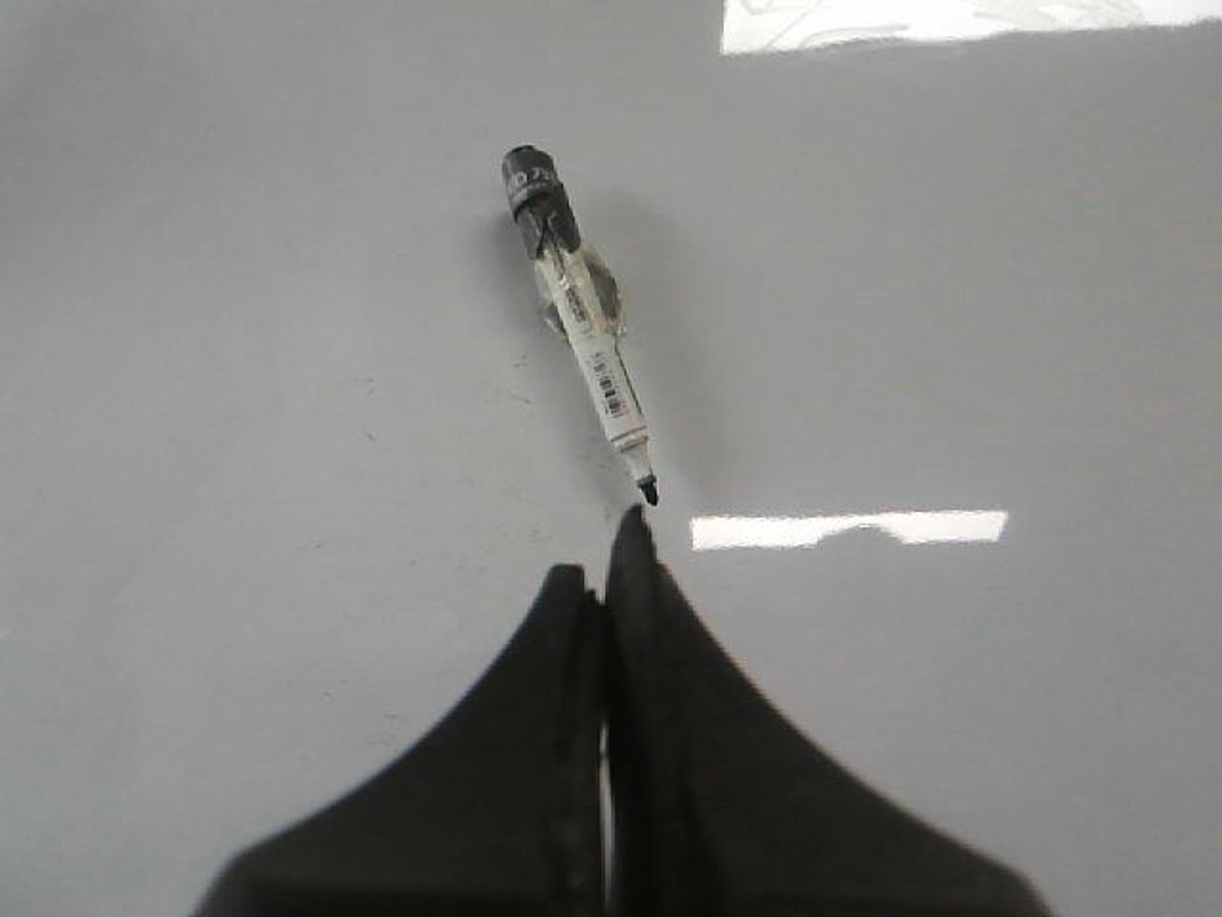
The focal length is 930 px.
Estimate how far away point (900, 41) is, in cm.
37.4
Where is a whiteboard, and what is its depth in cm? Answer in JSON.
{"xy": [228, 289], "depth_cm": 35.9}
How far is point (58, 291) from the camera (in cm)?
35.9
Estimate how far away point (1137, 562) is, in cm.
33.4
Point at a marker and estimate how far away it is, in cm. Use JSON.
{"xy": [585, 346], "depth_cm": 32.8}
